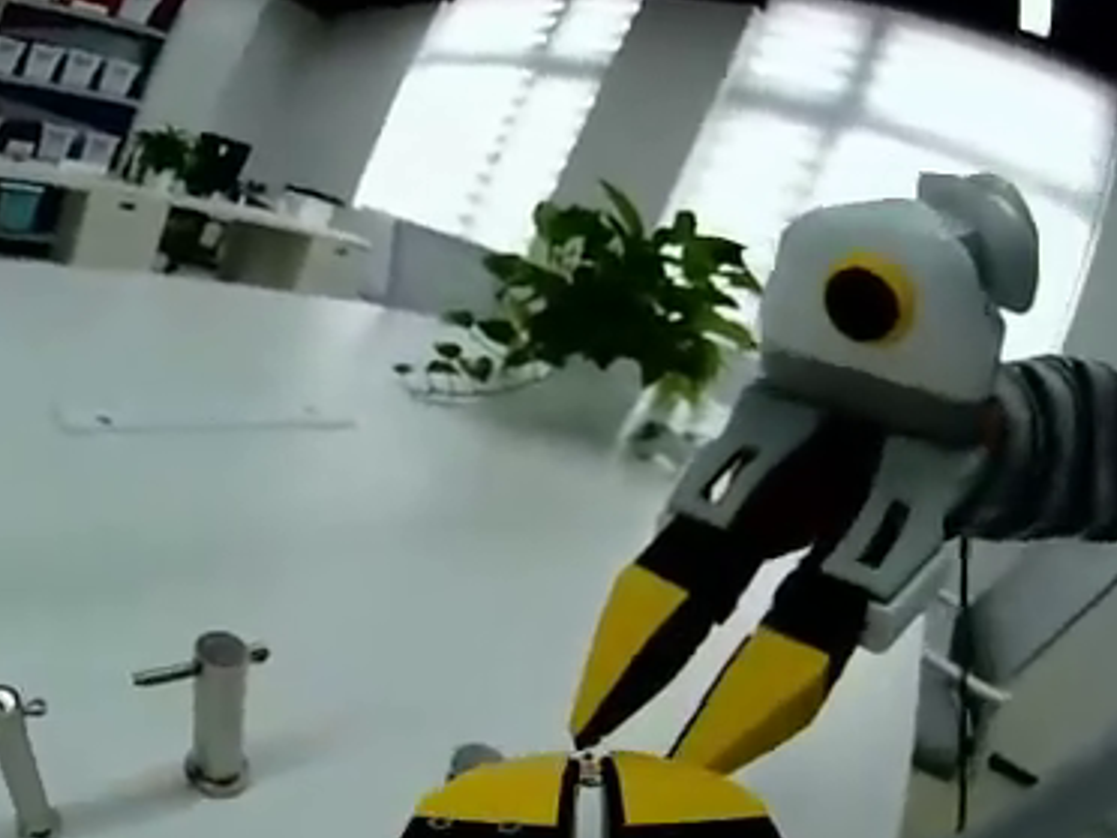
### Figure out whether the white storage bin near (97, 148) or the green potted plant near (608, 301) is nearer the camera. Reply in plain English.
When the green potted plant near (608, 301) and the white storage bin near (97, 148) are compared by distance to the camera, the closer is the green potted plant.

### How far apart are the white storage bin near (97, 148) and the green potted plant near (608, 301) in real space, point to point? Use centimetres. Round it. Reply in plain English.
The distance of the white storage bin near (97, 148) from the green potted plant near (608, 301) is about 486 centimeters.

